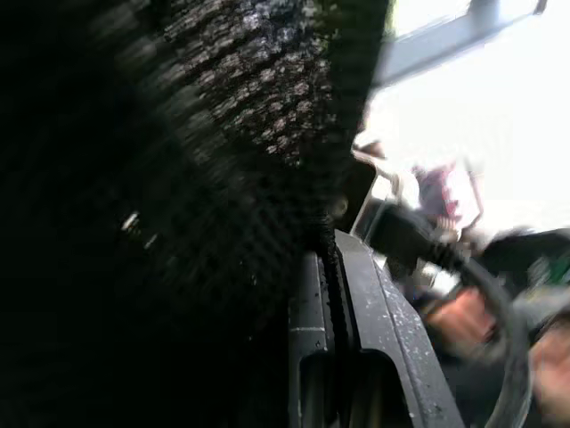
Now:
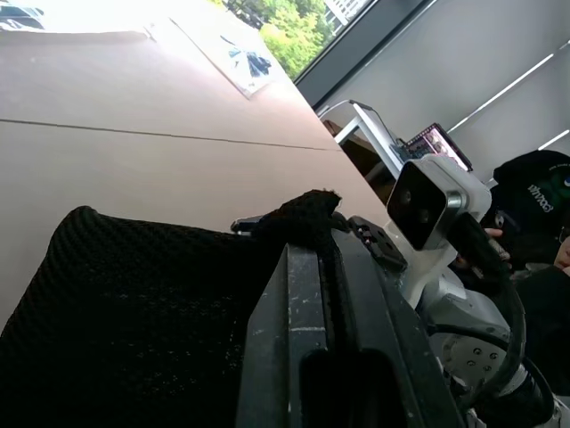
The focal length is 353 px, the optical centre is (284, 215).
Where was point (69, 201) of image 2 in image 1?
out of view
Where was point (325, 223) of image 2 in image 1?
on the gripper
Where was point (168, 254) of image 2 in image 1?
moved
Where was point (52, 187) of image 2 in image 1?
out of view
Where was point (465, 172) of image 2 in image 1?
moved
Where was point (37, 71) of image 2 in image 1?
out of view
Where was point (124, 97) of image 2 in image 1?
out of view
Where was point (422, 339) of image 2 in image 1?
on the gripper
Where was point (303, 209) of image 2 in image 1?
on the gripper
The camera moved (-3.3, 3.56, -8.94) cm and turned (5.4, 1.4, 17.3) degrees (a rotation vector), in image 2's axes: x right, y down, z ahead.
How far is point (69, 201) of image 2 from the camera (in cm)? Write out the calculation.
Same point in image 1: out of view, so can't triangulate
Estimated depth ≈ 21.2 cm
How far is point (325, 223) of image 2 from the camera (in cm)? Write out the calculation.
Same point in image 1: it moves with the camera, so can't triangulate
Estimated depth ≈ 9.1 cm
